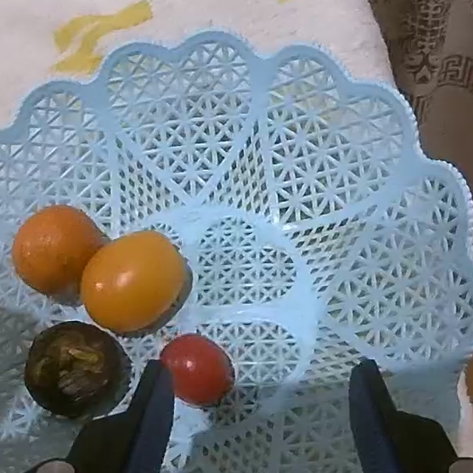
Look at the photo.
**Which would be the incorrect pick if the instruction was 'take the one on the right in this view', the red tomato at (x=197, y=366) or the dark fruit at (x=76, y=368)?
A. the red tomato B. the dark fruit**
B. the dark fruit

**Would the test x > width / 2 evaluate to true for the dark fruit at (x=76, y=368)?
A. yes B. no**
B. no

